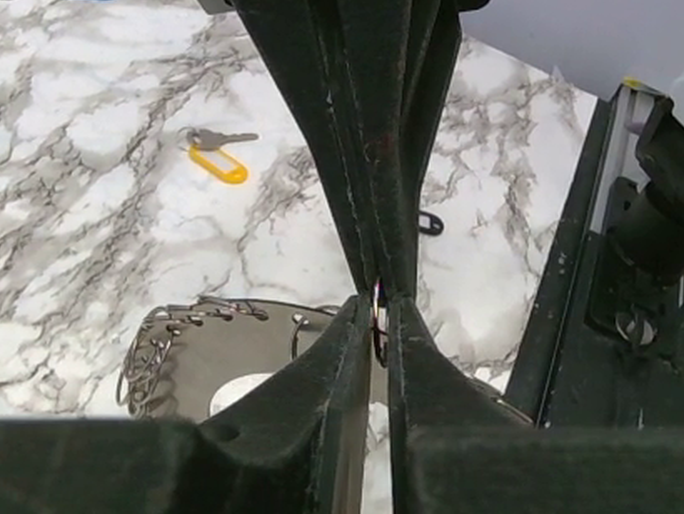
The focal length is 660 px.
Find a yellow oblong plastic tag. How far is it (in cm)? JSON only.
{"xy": [231, 172], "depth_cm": 47.6}
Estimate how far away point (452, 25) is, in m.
0.172
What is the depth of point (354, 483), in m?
0.110
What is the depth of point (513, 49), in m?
0.790
